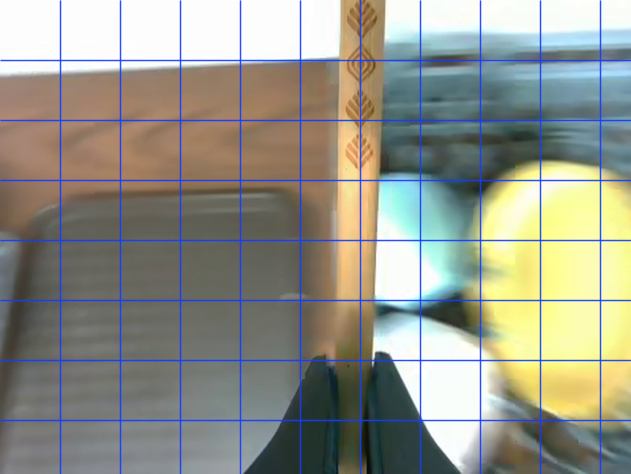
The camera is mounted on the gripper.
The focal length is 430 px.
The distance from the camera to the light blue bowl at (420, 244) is 0.324 meters.
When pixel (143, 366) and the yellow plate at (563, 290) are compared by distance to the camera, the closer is the yellow plate at (563, 290).
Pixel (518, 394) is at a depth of 0.380 meters.
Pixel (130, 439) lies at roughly 0.405 meters from the camera.
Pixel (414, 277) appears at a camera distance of 0.325 meters.
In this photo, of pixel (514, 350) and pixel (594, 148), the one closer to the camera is pixel (514, 350).
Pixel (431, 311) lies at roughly 0.384 meters from the camera.
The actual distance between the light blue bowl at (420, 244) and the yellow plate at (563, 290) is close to 0.116 meters.
